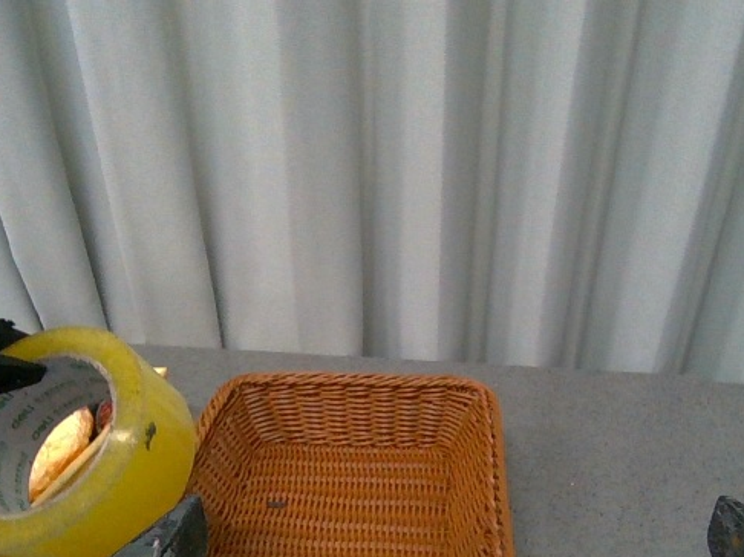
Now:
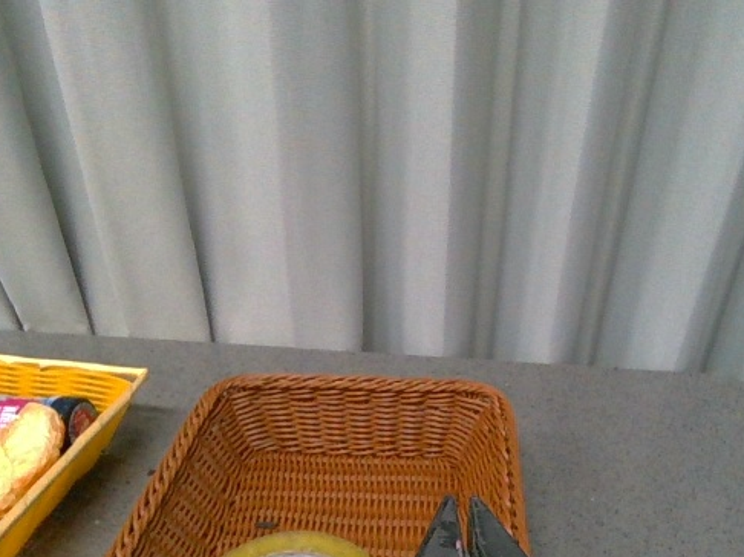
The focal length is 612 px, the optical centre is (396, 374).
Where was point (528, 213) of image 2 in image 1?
[515, 226]
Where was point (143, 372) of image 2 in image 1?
[162, 370]
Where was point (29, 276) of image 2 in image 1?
[54, 285]
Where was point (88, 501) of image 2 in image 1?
hidden
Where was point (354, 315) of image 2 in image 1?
[355, 322]
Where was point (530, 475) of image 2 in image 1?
[516, 463]
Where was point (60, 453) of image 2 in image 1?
[89, 441]
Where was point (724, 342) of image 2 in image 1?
[699, 345]
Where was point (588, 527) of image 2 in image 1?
[568, 507]
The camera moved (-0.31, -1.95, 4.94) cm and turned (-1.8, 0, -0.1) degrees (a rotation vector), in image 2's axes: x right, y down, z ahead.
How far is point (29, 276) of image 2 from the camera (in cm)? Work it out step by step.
Same point in image 1: (54, 285)
Lens distortion: small
With the camera's turn undone = (54, 285) rotated by (1.8, 0, 0.1) degrees = (52, 265)
Parallax in x = 52 - 29 = 23 px
Pixels from centre = 52 - 396 = -344 px
Depth = (focal length * move right - pixels from centre * move ahead) / parallax = (612 * (-0.31) - (-344) * 4.94) / 23 = (-189.72 - (-1699.36)) / 23 = 1509.64 / 23 = 65.6 cm
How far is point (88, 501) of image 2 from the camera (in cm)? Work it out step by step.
Same point in image 1: hidden, so can't triangulate
Depth: about 47.4 cm
